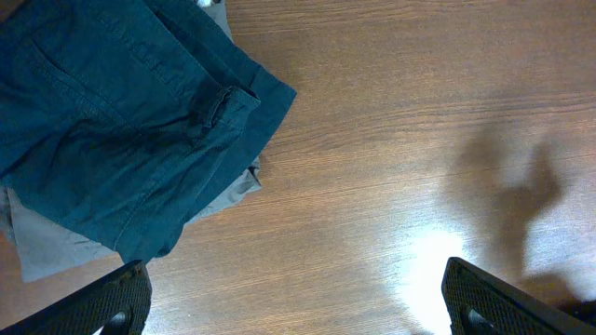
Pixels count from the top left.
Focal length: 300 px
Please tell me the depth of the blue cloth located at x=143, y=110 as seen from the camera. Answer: 303 mm
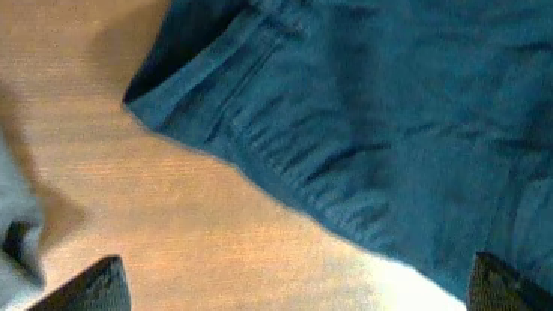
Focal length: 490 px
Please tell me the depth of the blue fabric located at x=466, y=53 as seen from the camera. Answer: 269 mm
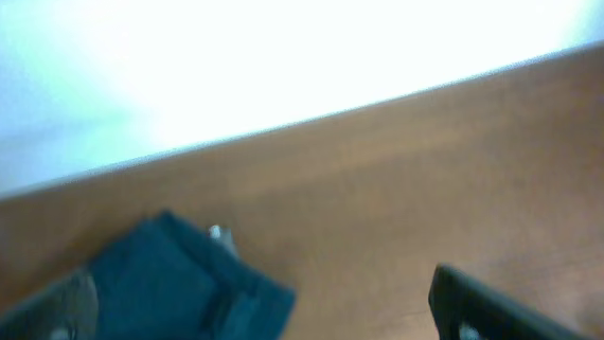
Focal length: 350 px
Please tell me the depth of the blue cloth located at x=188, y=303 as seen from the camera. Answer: 429 mm
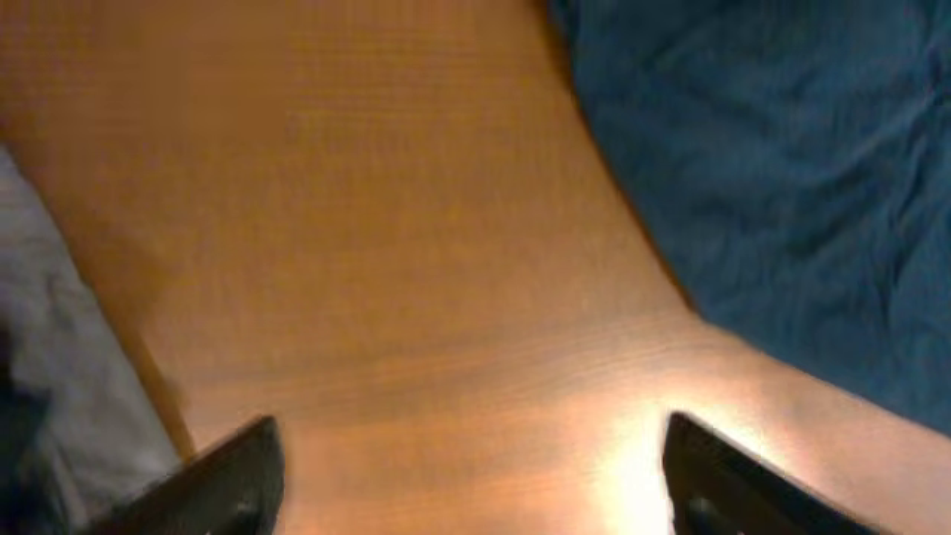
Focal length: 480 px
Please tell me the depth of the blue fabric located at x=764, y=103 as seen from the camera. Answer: 305 mm
